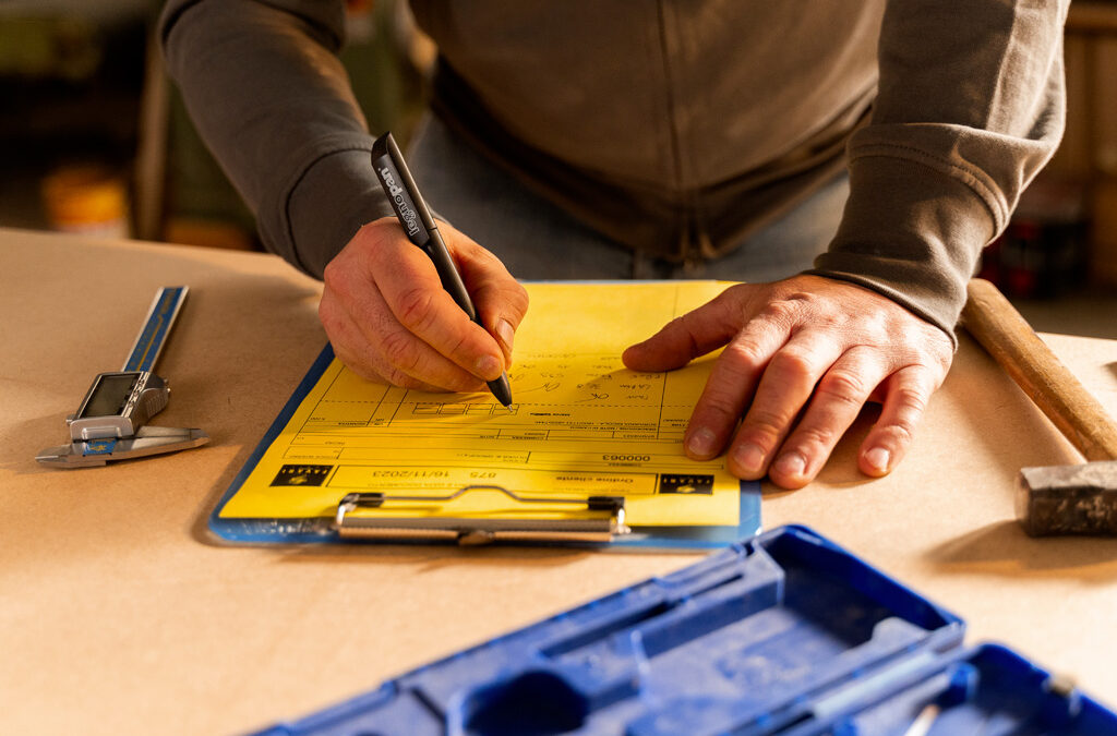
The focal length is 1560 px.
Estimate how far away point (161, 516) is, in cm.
66.1
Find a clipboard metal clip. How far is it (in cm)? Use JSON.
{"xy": [481, 525], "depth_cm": 62.8}
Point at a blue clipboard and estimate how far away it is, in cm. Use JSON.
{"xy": [329, 535], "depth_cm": 63.6}
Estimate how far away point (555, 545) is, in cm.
62.7
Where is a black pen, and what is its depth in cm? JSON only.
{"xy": [425, 233], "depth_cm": 74.1}
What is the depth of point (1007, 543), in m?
0.616
